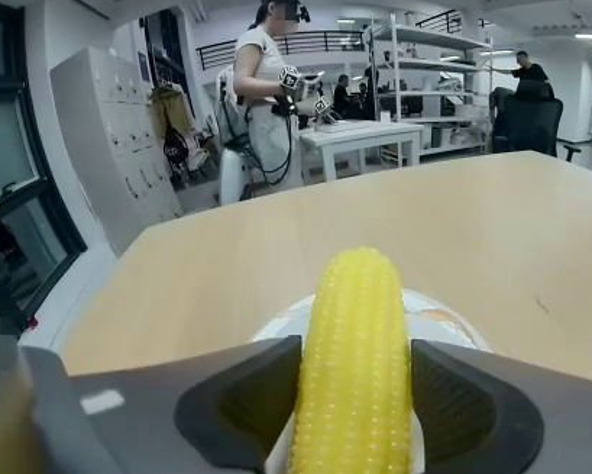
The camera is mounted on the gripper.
1. Determine whether point [222, 97] or point [523, 177] is closer to the camera.
point [523, 177]
2. How far away does point [411, 74] sit from the point where this was shot?
2.53m
3. Which of point [433, 157] and point [504, 141] is at the front, depth-wise?
point [504, 141]
4. How far off is point [372, 160] from whoever took this picture?
3.10m
5. What's the as-the-crow-flies distance from point [372, 160] to point [411, 74]?
1.53m
6. Point [406, 76] is how far from the camera?
2.54m
